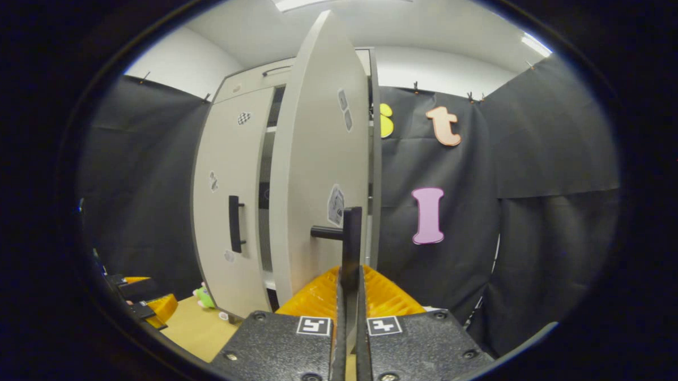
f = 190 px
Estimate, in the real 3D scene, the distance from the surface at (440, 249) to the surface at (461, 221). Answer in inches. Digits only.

7.7

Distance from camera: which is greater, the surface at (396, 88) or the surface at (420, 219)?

surface at (396, 88)

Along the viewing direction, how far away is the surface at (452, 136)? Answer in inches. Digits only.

32.4

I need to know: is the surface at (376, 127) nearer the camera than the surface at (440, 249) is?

Yep

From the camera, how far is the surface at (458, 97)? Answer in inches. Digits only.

33.4

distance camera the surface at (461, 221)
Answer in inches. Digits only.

30.1

